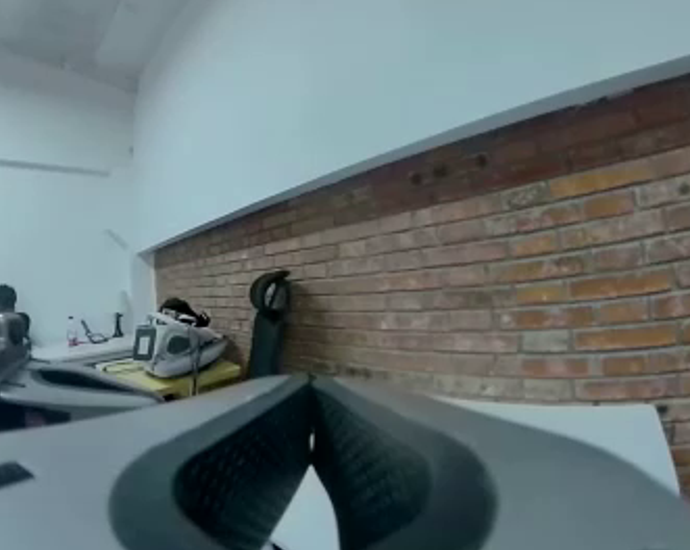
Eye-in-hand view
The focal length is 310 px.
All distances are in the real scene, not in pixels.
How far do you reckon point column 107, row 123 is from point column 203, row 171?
~158 centimeters
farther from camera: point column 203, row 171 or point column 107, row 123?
Point column 107, row 123
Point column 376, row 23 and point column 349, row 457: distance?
~99 centimeters
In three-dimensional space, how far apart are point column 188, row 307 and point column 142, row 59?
~225 centimeters
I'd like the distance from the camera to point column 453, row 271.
~82 centimeters
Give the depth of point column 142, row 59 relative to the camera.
~198 centimeters
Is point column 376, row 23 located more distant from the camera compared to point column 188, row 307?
No
